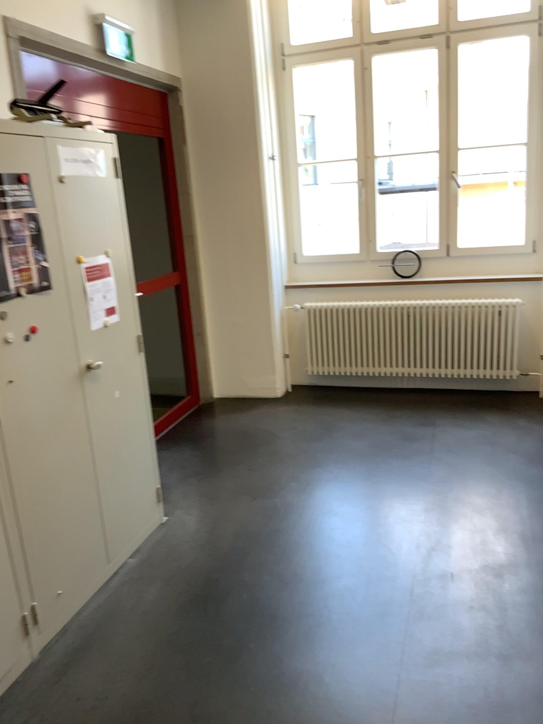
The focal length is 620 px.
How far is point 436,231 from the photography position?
4.86 meters

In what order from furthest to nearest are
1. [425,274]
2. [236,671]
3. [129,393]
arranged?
1. [425,274]
2. [129,393]
3. [236,671]

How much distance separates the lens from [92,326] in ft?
8.65

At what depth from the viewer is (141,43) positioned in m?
3.97

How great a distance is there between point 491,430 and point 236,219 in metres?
2.38

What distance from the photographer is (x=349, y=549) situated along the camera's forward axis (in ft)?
9.21

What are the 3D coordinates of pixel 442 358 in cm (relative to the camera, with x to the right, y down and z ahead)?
(132, -3, 478)

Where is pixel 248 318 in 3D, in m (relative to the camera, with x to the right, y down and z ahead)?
(-0.18, -0.35, 4.89)

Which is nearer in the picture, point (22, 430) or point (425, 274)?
point (22, 430)

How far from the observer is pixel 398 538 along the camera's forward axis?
9.42 ft

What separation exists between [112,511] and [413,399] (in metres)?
2.63

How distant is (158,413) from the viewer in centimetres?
465

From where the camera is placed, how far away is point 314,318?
4.95 meters

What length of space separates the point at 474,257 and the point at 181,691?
370 cm

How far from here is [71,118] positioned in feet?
11.1

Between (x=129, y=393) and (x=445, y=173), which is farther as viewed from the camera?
(x=445, y=173)

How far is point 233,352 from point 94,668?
3016mm

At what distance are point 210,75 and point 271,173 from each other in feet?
2.80

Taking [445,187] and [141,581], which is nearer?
[141,581]

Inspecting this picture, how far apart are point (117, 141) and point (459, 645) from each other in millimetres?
3813

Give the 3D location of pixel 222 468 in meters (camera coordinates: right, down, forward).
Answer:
(-0.30, 0.64, 3.73)

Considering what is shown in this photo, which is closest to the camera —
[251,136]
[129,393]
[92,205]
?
[92,205]

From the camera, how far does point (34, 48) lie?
2986mm
